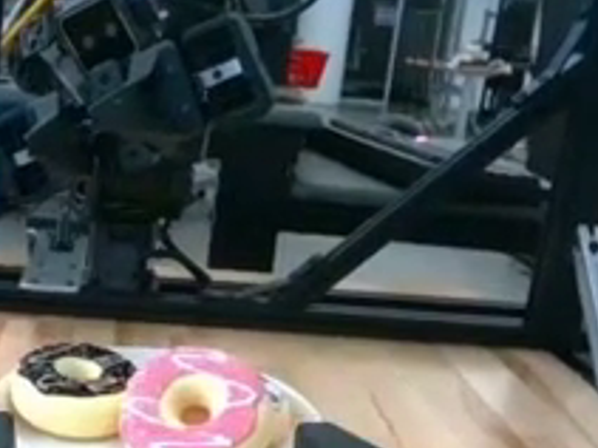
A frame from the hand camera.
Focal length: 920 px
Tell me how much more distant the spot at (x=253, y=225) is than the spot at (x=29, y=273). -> roughly 0.479 m
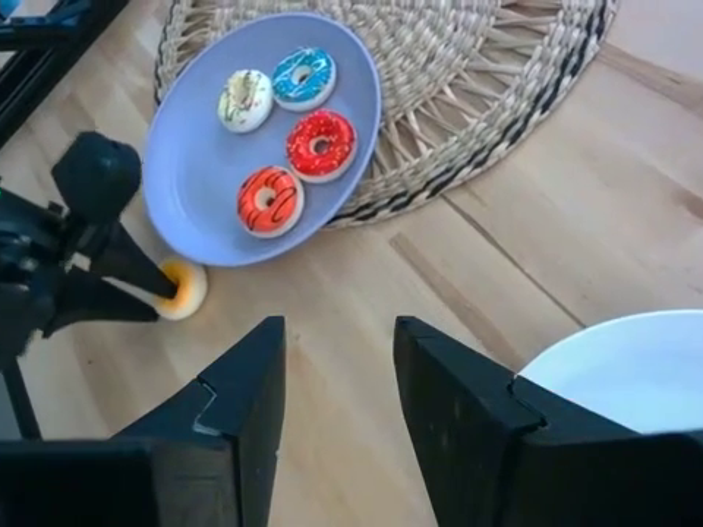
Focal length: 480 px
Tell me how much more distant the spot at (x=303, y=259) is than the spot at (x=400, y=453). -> roughly 0.053 m
